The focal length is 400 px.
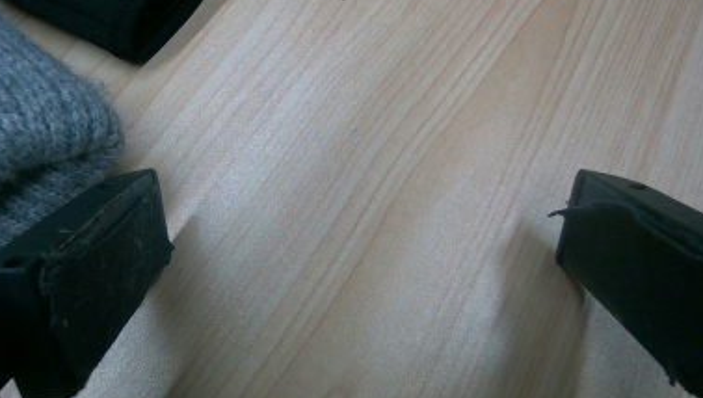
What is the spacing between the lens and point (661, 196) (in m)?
0.076

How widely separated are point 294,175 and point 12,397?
0.071m

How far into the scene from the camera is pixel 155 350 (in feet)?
0.281

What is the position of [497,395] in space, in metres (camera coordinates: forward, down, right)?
(0.088, 0.042, 0.031)

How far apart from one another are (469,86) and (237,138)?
0.220 ft

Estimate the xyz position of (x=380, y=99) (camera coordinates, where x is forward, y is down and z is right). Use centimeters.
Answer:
(11.3, -2.8, 0.8)

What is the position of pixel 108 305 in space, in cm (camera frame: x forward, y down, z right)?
(6.3, 1.7, -3.9)

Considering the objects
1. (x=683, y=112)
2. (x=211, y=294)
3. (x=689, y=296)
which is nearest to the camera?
(x=689, y=296)

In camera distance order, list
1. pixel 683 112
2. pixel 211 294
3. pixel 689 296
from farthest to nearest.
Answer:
pixel 683 112 → pixel 211 294 → pixel 689 296

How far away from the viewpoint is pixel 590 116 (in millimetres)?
115

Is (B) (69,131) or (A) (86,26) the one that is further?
(A) (86,26)

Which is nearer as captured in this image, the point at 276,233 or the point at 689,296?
the point at 689,296

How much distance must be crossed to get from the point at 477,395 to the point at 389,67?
0.087 meters

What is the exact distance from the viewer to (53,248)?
0.172 ft

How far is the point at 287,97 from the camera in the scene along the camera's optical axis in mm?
111

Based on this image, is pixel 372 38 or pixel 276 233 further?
pixel 372 38

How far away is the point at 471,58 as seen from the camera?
120mm

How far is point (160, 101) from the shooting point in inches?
4.27

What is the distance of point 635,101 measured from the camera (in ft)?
0.385

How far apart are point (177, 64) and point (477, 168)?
0.292 ft

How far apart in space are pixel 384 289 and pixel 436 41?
0.076 metres

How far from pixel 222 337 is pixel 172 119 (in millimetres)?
59

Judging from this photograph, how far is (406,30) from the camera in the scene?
123 millimetres
